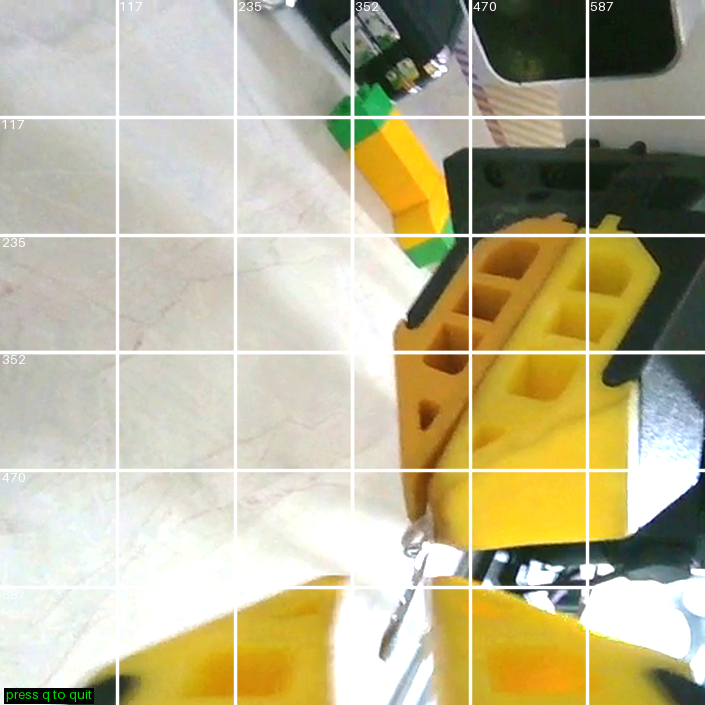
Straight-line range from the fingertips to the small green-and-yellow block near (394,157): 36 cm.
